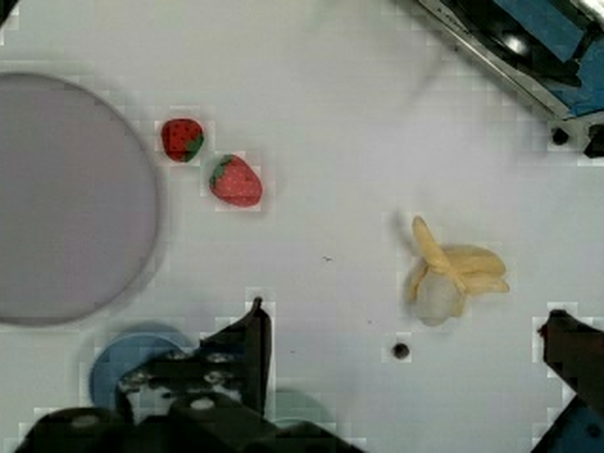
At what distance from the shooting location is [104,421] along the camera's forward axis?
94mm

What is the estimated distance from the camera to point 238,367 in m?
0.119

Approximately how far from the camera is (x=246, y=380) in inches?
4.46

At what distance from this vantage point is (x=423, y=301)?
0.589 meters

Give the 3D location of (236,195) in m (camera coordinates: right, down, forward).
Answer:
(-0.065, -0.031, 0.576)

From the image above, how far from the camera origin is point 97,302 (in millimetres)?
561

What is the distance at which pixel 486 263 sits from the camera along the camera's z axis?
1.934 ft

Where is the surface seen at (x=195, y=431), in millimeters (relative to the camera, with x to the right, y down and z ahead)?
(-17, 33, 94)

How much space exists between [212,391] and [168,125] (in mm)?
492

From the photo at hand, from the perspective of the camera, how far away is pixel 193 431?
0.309 ft

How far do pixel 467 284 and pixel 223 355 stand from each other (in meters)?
0.496

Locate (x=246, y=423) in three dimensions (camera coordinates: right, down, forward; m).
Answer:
(-0.009, 0.033, 0.096)

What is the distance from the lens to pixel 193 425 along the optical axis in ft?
0.311

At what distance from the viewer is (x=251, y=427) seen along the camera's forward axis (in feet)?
0.309

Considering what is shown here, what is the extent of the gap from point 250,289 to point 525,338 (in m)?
0.285

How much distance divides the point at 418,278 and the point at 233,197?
0.206 metres
